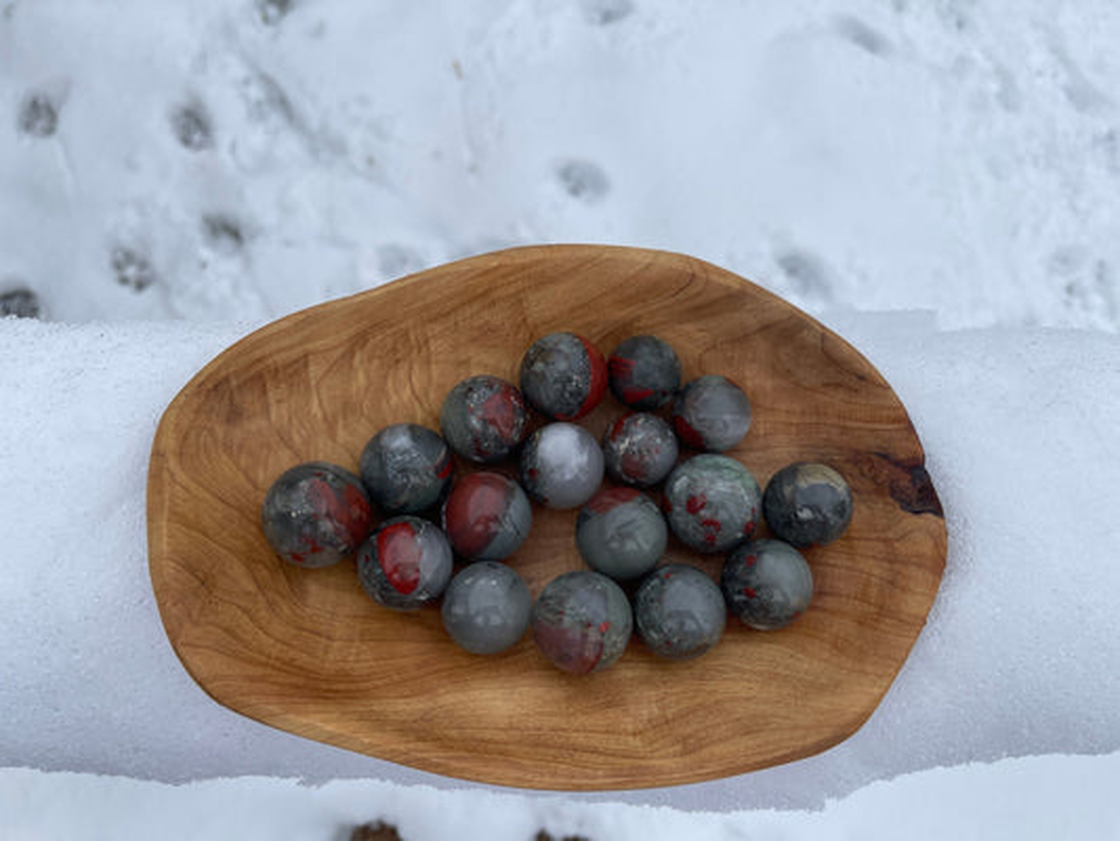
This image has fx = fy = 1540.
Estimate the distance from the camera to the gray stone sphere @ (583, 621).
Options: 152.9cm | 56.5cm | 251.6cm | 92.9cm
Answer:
56.5cm
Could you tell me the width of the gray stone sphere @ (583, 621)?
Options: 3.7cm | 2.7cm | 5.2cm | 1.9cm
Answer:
3.7cm
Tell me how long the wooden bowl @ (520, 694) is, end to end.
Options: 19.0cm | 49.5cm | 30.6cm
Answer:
30.6cm
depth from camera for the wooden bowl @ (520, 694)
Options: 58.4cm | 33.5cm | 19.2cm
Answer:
58.4cm
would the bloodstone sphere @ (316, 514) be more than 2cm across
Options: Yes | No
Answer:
Yes
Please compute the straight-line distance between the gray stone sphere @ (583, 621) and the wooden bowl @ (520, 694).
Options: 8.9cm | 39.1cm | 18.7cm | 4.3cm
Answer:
4.3cm
